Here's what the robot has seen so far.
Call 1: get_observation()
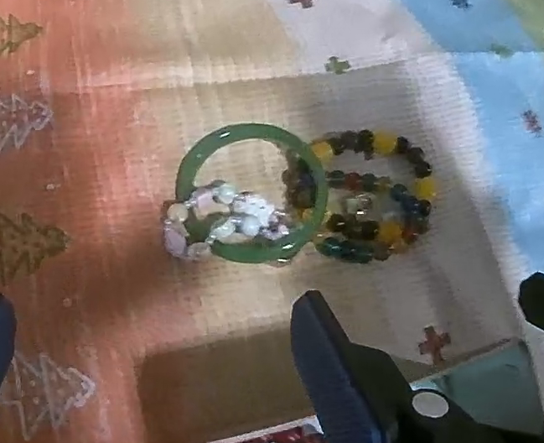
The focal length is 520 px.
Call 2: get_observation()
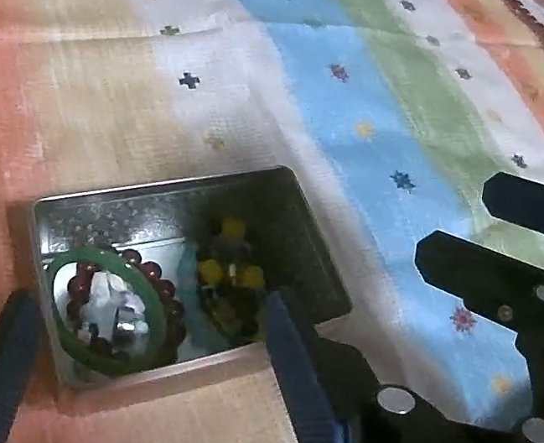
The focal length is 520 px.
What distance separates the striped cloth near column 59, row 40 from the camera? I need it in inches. The distance from the camera to the striped cloth near column 59, row 40 is 13.6 inches.
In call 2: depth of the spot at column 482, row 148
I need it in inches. The distance between the lens and the spot at column 482, row 148 is 18.7 inches.
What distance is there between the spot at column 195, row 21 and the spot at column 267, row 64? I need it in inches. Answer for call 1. The spot at column 267, row 64 lies at a distance from the spot at column 195, row 21 of about 2.0 inches.
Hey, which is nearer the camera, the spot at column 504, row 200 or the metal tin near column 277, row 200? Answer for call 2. Between the metal tin near column 277, row 200 and the spot at column 504, row 200, the nearer to the camera turns out to be the spot at column 504, row 200.
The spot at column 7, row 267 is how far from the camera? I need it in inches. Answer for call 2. The distance between the camera and the spot at column 7, row 267 comes out to 9.8 inches.
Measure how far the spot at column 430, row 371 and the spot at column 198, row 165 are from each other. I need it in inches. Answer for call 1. The spot at column 430, row 371 and the spot at column 198, row 165 sit about 6.2 inches from each other.
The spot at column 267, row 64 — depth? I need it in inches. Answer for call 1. The estimated depth of the spot at column 267, row 64 from the camera is 11.4 inches.
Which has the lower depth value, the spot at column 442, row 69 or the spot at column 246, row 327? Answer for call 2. Checking the spot at column 442, row 69 against the spot at column 246, row 327, the one with less depth is the spot at column 246, row 327.
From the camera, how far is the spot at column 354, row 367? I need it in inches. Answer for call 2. The range from the camera to the spot at column 354, row 367 is 3.7 inches.
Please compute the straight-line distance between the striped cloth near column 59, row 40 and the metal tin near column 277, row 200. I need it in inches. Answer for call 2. As the crow flies, the striped cloth near column 59, row 40 to the metal tin near column 277, row 200 is 8.3 inches.
